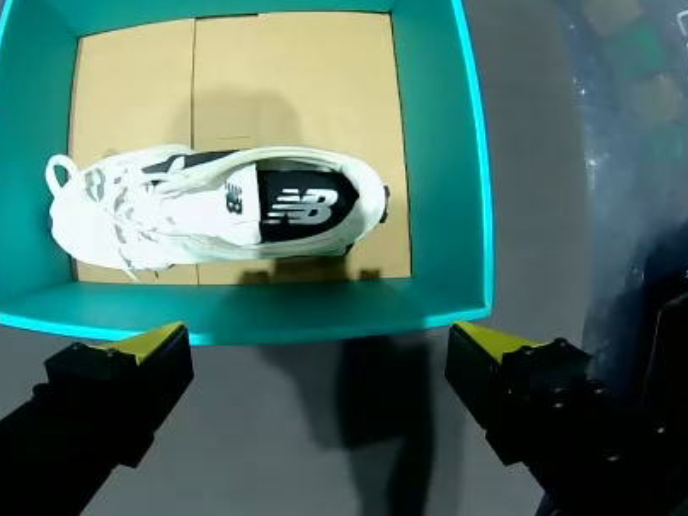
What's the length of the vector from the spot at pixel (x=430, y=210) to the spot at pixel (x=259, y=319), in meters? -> 0.171 meters
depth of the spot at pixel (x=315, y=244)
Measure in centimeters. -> 24.6 centimeters
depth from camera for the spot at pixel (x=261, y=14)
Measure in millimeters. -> 302 millimeters
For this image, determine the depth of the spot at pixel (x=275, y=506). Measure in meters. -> 0.374 meters
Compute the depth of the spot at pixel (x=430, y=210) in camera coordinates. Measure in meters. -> 0.308 meters
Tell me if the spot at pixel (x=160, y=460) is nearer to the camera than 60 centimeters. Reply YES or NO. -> YES
